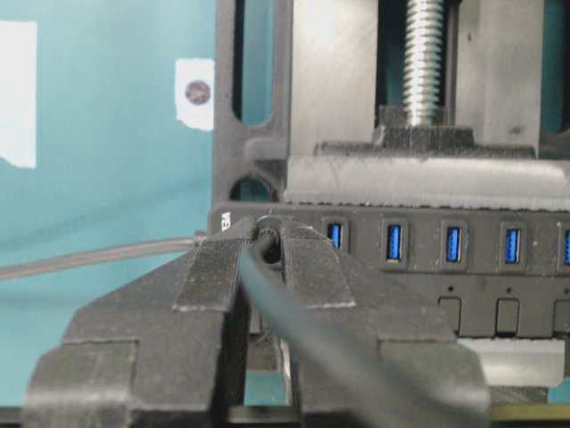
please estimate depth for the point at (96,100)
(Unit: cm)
25.3

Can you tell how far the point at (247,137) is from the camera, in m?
0.244

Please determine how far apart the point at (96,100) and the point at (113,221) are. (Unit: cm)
5.3

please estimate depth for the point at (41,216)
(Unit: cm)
25.5

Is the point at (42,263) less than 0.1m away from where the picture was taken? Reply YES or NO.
NO

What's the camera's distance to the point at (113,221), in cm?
25.6

